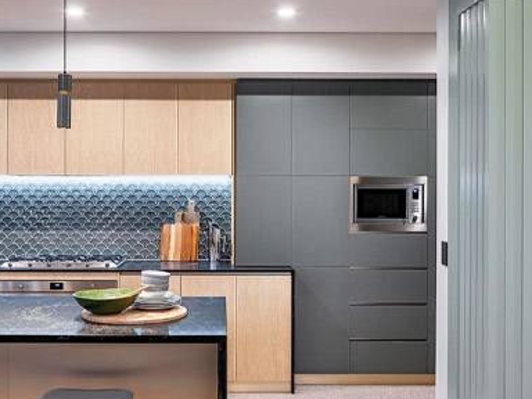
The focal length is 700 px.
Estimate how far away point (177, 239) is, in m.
5.52
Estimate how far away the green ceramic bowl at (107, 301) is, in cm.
283.4
